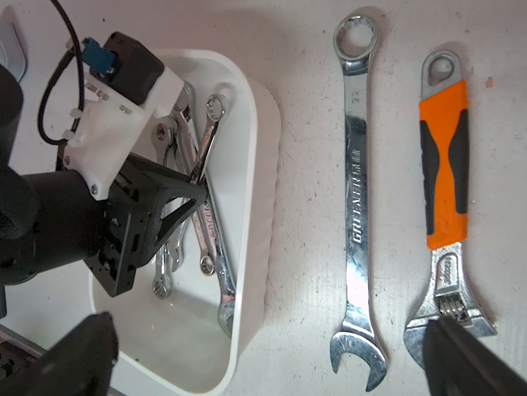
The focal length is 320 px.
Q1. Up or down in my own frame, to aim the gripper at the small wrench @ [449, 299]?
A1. For pointing at the small wrench @ [449, 299], the required vertical shift in gripper coordinates is down.

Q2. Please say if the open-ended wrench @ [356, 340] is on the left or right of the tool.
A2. Pretty sure it's right.

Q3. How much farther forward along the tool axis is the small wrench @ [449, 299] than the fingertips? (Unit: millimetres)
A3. Approx. 90 millimetres.

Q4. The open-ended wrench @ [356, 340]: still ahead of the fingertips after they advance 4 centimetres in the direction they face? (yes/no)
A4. yes

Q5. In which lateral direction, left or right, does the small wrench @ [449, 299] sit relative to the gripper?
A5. It's right for the small wrench @ [449, 299].

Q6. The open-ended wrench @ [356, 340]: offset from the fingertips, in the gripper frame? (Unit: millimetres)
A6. The gripper should go 58 millimetres to the right, 143 millimetres down and 98 millimetres forward.

